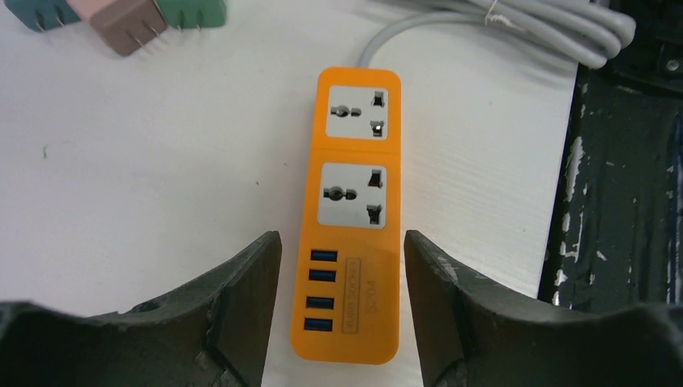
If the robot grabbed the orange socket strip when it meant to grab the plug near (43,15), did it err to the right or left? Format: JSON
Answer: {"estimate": "right"}
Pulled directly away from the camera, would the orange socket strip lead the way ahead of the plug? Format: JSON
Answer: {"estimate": "no"}
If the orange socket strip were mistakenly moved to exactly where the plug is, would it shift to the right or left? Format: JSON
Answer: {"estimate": "left"}
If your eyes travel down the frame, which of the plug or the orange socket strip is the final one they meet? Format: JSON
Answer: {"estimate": "the orange socket strip"}
